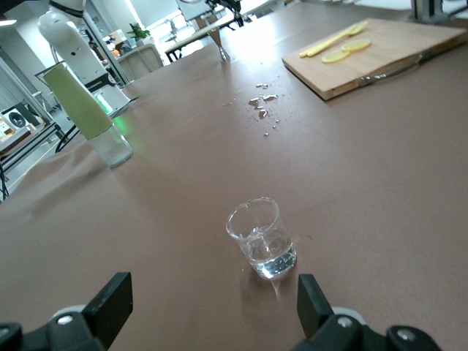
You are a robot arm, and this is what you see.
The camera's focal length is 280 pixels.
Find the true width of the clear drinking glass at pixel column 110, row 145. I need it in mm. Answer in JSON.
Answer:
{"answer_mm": 68}
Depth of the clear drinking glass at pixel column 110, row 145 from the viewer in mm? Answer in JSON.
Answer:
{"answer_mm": 647}
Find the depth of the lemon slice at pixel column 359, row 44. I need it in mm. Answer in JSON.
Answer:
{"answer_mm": 577}
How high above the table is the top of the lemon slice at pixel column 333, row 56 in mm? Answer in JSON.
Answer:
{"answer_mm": 23}
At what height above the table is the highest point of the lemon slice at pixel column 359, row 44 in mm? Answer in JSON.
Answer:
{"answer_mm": 24}
